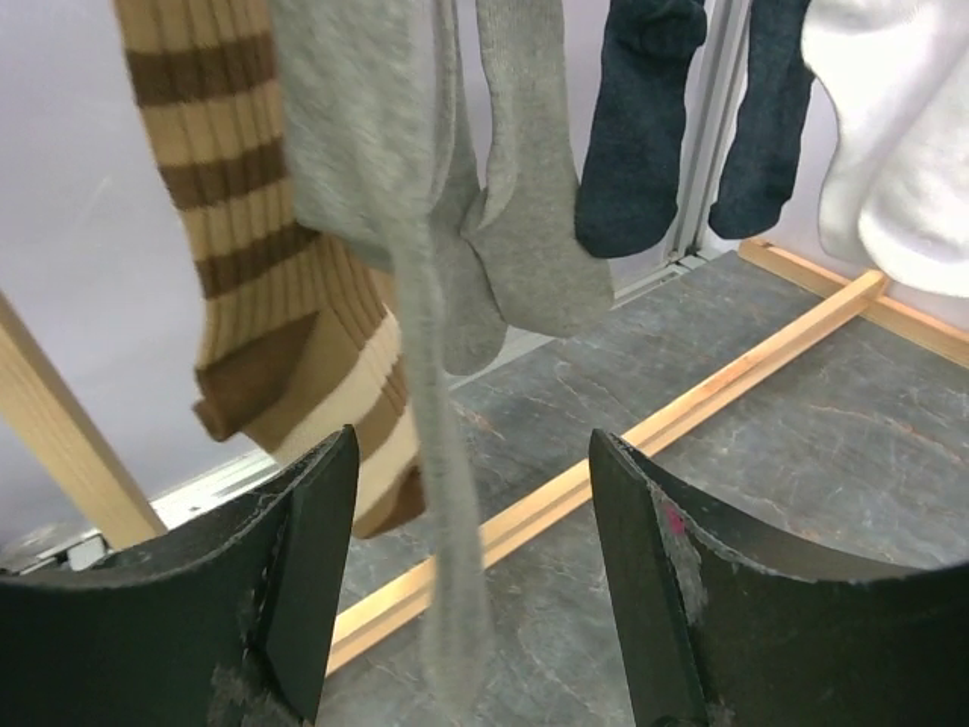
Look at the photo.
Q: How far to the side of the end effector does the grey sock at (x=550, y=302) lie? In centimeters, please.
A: right: 4.4 centimeters
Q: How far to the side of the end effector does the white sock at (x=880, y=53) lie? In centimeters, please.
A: right: 17.4 centimeters
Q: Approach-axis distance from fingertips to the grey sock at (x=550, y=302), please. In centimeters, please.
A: ~17.9 centimeters
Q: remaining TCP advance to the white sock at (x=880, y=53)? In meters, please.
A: ~0.183 meters
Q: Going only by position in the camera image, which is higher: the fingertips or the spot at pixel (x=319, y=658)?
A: the fingertips
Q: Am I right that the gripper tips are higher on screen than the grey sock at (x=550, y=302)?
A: no
